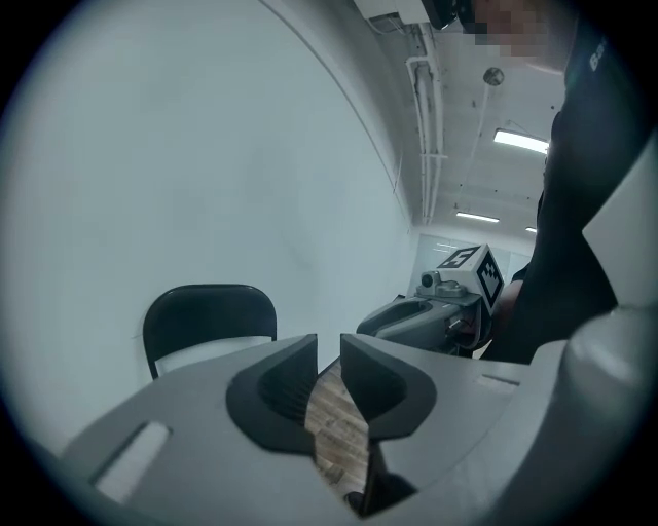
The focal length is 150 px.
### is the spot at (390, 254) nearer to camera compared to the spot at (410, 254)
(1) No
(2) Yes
(2) Yes

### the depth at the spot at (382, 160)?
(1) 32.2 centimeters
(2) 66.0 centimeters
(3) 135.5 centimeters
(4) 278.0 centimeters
(3) 135.5 centimeters

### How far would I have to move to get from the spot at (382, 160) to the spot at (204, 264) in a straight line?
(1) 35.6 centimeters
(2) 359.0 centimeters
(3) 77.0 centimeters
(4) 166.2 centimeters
(4) 166.2 centimeters

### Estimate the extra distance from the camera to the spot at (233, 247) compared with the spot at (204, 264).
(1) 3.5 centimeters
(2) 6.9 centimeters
(2) 6.9 centimeters

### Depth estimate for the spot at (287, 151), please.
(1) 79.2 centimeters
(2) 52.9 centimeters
(2) 52.9 centimeters

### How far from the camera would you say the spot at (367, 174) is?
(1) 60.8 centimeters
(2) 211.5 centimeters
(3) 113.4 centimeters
(3) 113.4 centimeters

